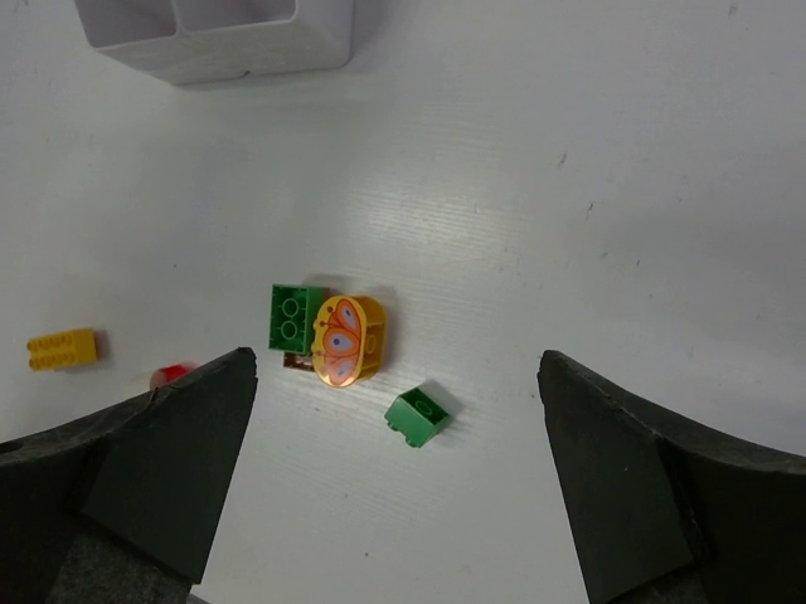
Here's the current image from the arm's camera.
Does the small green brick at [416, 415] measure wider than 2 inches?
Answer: nope
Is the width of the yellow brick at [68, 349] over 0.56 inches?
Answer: yep
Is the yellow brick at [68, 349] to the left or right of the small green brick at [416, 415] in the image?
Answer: left
